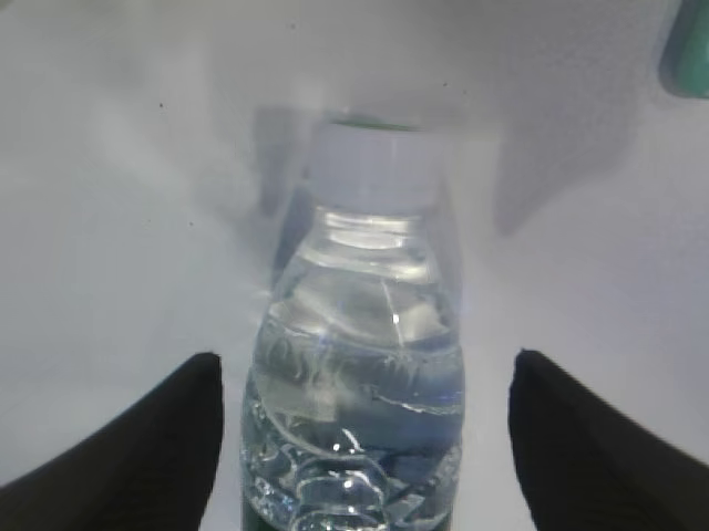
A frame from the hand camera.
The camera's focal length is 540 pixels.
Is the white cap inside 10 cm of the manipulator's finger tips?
Yes
